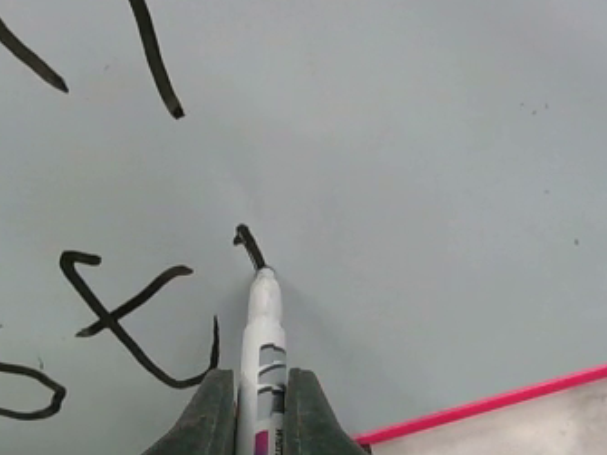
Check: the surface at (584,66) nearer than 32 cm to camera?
Yes
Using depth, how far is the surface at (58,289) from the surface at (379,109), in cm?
9.3 cm
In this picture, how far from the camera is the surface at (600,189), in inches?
7.8 in
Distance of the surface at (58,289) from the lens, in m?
0.184 m
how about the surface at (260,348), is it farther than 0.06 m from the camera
Yes
